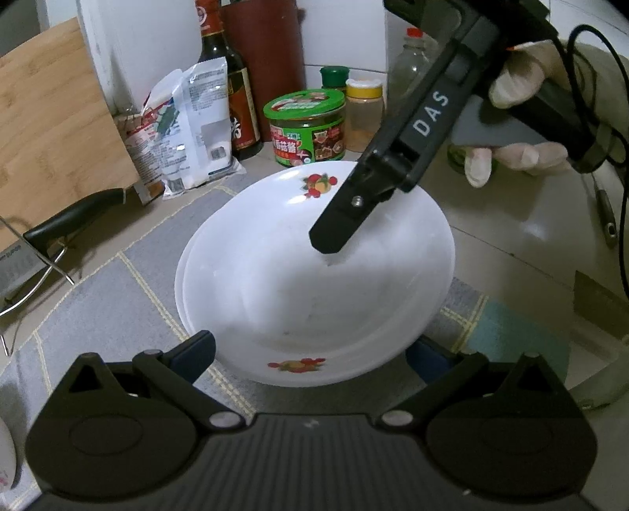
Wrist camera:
**Question:** Give me the range from the camera to the spot at (x=506, y=75).
(A) 46 centimeters
(B) 10 centimeters
(C) 22 centimeters
**Answer:** B

**Question:** what is distance of the spot at (x=208, y=482) to the camera
(A) 4 centimeters
(B) 8 centimeters
(C) 29 centimeters
(D) 15 centimeters
**Answer:** A

**Question:** Find out if the spot at (x=177, y=96) is farther than 13 centimeters from the camera
(A) No
(B) Yes
**Answer:** B

**Question:** Roughly how much farther back than the spot at (x=99, y=350) is the spot at (x=78, y=201)?
(A) 2 centimeters
(B) 3 centimeters
(C) 1 centimeter
**Answer:** B

**Question:** How far does the spot at (x=99, y=350) sit from the spot at (x=446, y=167)?
(A) 72 centimeters
(B) 118 centimeters
(C) 43 centimeters
(D) 194 centimeters
**Answer:** C

**Question:** Could you estimate how far the spot at (x=366, y=477) is from the camera?
(A) 4 centimeters
(B) 8 centimeters
**Answer:** A

**Question:** Work out how far the spot at (x=446, y=167) is from the camera's viewpoint.
(A) 34 centimeters
(B) 13 centimeters
(C) 21 centimeters
(D) 8 centimeters
**Answer:** A

**Question:** Give an estimate of the distance between the spot at (x=506, y=75) and the spot at (x=208, y=482).
(A) 29 centimeters
(B) 19 centimeters
**Answer:** B

